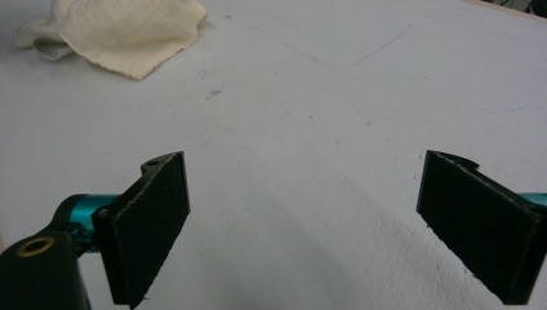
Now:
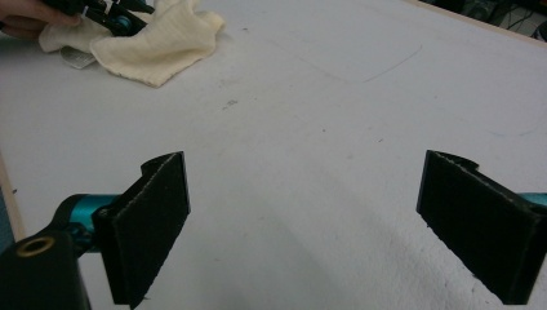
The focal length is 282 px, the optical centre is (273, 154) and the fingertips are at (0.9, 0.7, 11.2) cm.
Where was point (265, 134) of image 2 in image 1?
[250, 123]
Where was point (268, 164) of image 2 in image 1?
[254, 154]
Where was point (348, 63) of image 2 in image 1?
[335, 47]
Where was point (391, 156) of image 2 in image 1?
[380, 140]
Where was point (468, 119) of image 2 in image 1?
[459, 98]
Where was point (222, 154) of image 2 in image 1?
[206, 145]
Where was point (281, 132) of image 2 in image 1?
[267, 120]
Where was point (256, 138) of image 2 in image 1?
[240, 128]
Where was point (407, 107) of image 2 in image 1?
[396, 89]
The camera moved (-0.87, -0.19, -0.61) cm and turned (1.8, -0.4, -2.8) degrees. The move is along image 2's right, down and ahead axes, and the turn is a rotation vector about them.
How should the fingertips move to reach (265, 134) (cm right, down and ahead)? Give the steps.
In image 1: (250, 123)
Lens distortion: small
Without the rotation = (250, 123) rotated by (-1.8, 0.4, 2.8) degrees = (253, 131)
Parallax in x = 253 - 265 = -12 px
Pixels from centre = 253 - 273 = -20 px
Depth = (focal length * move right - pixels from centre * move ahead) / parallax = (282 * (-0.87) - (-20) * (-0.61)) / (-12) = (-245.34 - 12.2) / (-12) = -257.54 / (-12) = 21.5 cm
Right of the camera = (x - centre x) * depth / focal length = (265 - 273) * 21.5 / 282 = -0.6 cm
Down from the camera = (y - centre y) * depth / focal length = (134 - 154) * 21.5 / 282 = -1.5 cm
From the fingertips = (right, down, depth) - fingertips = (-0.6, -1.5, 21.5) - (0.9, 0.7, 11.2) = (-1.5, -2.2, 10.3) cm
Is that point where the fingertips would close? no
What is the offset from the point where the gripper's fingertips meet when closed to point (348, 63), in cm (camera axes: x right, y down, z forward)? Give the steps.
In image 1: (335, 47)
Lens distortion: small
Without the rotation = (335, 47) rotated by (-1.8, 0.4, 2.8) degrees = (341, 60)
Parallax in x = 341 - 348 = -7 px, too small to triangulate
Depth: about 29.3 cm
Right of the camera = (x - centre x) * depth / focal length = (348 - 273) * 29.3 / 282 = 7.8 cm
Down from the camera = (y - centre y) * depth / focal length = (63 - 154) * 29.3 / 282 = -9.5 cm
From the fingertips = (right, down, depth) - fingertips = (7.8, -9.5, 29.3) - (0.9, 0.7, 11.2) = (6.9, -10.2, 18.1) cm
Is that point where the fingertips would close? no
